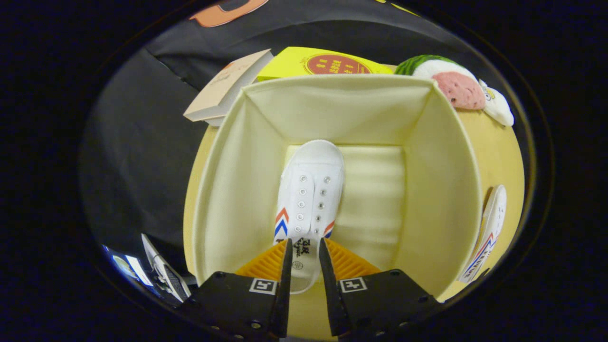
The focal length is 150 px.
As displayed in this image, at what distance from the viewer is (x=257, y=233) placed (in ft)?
0.567

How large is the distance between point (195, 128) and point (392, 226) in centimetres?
82.3

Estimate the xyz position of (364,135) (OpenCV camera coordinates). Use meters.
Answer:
(0.072, -0.059, 0.185)

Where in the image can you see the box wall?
(446,190)

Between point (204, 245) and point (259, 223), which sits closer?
point (204, 245)

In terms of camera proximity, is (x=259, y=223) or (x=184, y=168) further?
(x=184, y=168)

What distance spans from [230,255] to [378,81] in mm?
226

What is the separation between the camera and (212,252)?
0.100 m

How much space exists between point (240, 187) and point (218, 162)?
41mm

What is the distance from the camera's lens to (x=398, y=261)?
0.149m

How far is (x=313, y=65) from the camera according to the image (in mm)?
215

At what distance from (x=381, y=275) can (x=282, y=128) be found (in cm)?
20.2

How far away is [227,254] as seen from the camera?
4.58 inches

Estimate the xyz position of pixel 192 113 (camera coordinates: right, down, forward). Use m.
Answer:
(-0.256, -0.156, 0.236)

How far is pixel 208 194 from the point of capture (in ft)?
0.350

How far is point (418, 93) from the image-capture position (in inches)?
3.41

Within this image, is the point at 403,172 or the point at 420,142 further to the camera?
the point at 403,172

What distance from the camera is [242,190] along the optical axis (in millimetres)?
148
